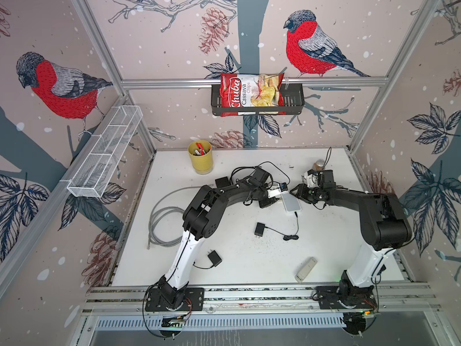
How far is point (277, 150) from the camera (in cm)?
125.5
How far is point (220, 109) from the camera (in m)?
0.931
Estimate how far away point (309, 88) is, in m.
1.004
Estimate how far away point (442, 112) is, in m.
0.695
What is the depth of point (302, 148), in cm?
127.1
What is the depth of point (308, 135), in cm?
122.0
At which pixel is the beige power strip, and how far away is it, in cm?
(309, 264), 79.0 cm
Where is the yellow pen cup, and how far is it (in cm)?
(200, 151), 105.9 cm
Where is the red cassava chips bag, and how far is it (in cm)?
(236, 90), 88.8 cm
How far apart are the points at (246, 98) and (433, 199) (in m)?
0.791
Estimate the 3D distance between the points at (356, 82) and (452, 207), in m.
0.597
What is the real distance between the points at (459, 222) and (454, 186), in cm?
11.2
